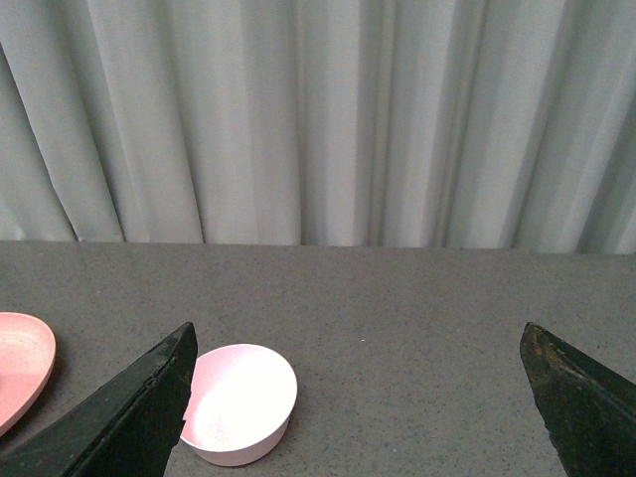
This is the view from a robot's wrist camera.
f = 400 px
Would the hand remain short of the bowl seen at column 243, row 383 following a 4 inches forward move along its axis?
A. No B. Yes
B

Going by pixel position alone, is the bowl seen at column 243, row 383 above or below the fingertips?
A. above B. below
B

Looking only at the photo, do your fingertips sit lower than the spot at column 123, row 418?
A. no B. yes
A

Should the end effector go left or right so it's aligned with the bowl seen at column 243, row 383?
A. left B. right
A

